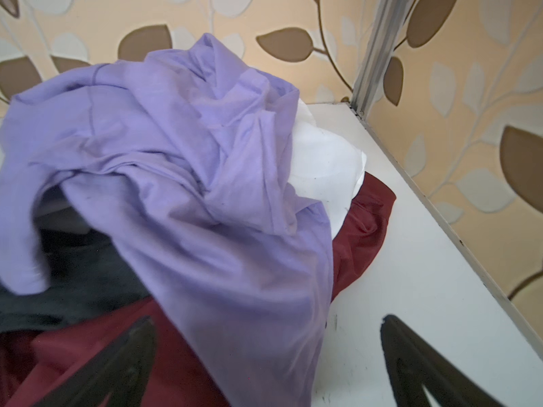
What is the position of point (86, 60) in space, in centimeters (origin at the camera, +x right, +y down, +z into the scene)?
(-31.4, -22.6, 37.4)

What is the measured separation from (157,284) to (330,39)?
0.477 metres

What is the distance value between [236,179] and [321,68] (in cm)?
41.3

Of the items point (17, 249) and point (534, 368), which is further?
point (534, 368)

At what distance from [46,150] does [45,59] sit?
374 mm

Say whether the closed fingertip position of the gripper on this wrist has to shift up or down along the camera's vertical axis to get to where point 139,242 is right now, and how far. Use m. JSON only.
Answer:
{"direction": "up", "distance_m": 0.027}

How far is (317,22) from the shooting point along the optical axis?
0.402 m

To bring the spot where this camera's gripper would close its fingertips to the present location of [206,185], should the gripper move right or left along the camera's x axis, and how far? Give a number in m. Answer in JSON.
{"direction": "left", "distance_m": 0.044}

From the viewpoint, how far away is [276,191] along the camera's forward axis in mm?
148

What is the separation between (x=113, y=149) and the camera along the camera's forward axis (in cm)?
15.3

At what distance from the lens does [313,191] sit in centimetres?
24.5

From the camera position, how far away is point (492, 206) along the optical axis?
0.295 meters

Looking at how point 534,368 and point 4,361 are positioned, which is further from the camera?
point 534,368

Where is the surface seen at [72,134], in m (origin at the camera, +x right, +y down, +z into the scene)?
(-0.138, -0.045, 0.154)

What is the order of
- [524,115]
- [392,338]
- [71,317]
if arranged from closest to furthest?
1. [392,338]
2. [71,317]
3. [524,115]

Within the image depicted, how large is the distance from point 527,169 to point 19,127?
478 mm

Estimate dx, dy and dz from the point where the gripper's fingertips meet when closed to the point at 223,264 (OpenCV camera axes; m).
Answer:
(-0.027, -0.012, 0.050)

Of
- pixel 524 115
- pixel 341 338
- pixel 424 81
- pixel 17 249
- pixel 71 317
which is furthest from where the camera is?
pixel 424 81

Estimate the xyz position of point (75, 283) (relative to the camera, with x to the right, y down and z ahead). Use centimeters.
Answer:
(-14.4, 5.5, 16.5)

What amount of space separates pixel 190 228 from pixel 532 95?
14.30 inches

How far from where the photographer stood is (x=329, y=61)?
1.482 feet

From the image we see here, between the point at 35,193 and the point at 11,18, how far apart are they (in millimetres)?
401

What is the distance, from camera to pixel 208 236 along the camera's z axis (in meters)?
0.144

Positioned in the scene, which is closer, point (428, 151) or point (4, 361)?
point (4, 361)

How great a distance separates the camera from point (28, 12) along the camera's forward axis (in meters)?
0.321

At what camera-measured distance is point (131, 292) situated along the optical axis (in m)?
0.172

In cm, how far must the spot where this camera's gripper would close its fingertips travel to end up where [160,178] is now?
10.4
